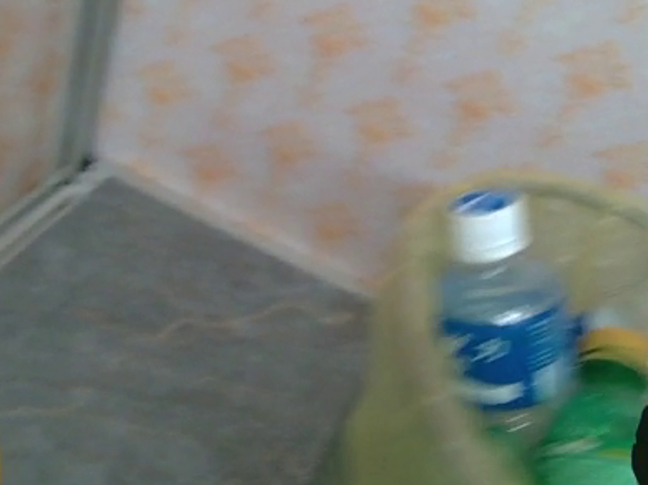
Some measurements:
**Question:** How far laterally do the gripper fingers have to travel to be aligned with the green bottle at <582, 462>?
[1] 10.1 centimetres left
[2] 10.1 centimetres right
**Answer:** [2] 10.1 centimetres right

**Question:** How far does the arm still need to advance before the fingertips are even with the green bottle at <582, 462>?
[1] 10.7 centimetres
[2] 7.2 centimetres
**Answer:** [1] 10.7 centimetres

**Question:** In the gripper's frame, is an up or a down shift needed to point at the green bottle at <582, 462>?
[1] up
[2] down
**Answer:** [2] down

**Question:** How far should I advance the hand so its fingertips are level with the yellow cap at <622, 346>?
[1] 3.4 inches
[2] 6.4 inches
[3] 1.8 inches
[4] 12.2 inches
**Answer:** [2] 6.4 inches

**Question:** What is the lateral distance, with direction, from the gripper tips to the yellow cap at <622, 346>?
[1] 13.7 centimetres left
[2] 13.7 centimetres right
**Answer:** [2] 13.7 centimetres right

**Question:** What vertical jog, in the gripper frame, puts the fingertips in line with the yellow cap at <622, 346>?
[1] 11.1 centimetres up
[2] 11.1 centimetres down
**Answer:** [2] 11.1 centimetres down

